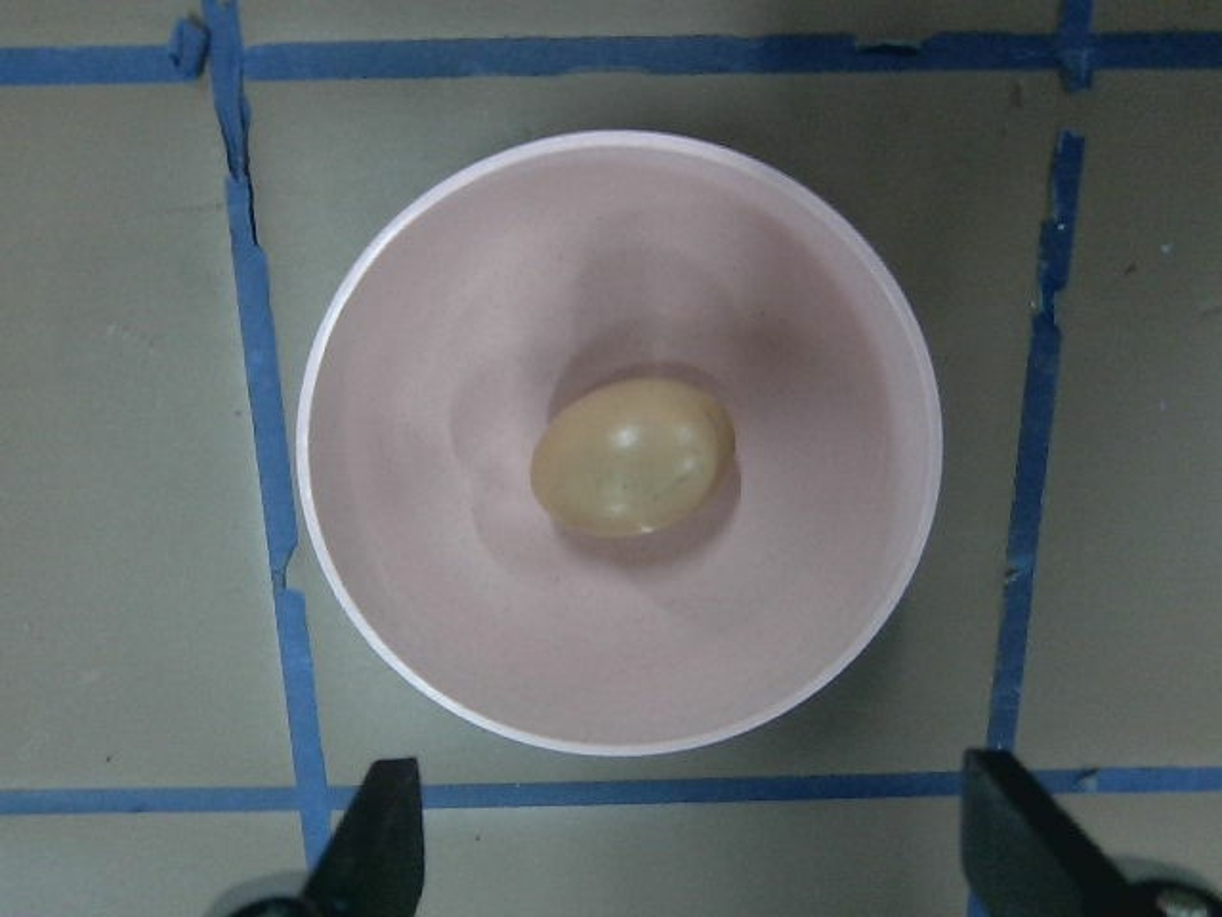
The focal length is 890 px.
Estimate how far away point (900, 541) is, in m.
0.22
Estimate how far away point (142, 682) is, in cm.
29.7
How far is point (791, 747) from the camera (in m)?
0.31
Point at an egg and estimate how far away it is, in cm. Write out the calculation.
Location: (634, 457)
Edge pixels: (533, 456), (732, 456)
Size in the image = 732 - 533 = 199 px
True size ~ 5.5 cm
Depth = focal length * true size / size in the image = 890 * 5.5 / 199 = 24.6 cm
